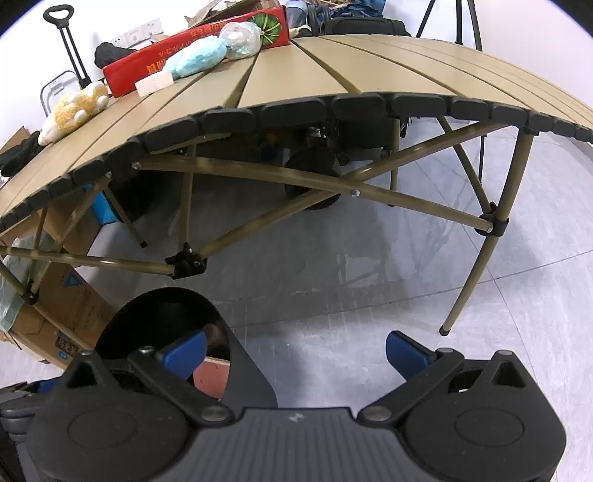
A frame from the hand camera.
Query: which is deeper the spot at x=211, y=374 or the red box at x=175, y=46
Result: The spot at x=211, y=374.
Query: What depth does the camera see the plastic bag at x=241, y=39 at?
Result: 10.4 inches.
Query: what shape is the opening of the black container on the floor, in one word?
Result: Round
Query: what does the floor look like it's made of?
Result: It looks like grey tile with thin seams between the pieces.
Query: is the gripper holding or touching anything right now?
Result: No, the jaws are open with nothing between them.
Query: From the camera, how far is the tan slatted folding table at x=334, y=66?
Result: 6.1 inches.
